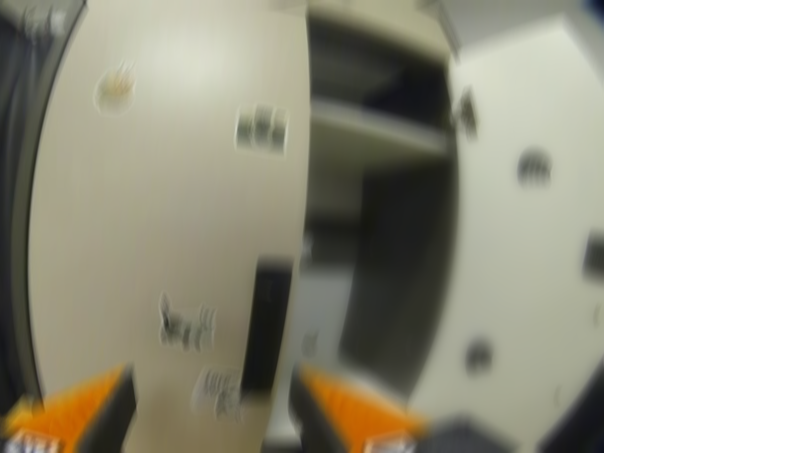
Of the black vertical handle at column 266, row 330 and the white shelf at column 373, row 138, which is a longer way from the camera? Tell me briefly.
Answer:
Looks like the white shelf.
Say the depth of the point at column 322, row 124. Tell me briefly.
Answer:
I'd estimate 35 centimeters.
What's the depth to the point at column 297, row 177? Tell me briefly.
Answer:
I'd say 28 centimeters.
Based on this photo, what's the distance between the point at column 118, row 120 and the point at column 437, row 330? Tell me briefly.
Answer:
Roughly 46 centimeters in a straight line.
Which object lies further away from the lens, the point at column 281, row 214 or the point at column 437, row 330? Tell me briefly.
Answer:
I think the point at column 437, row 330.
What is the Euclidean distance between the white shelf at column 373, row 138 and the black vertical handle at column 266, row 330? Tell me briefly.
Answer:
I get 29 centimeters.
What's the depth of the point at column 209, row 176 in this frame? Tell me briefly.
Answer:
Roughly 25 centimeters.
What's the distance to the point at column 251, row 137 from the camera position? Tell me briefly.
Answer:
26 centimeters, roughly.
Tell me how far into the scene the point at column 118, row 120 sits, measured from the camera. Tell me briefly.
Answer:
Around 22 centimeters.
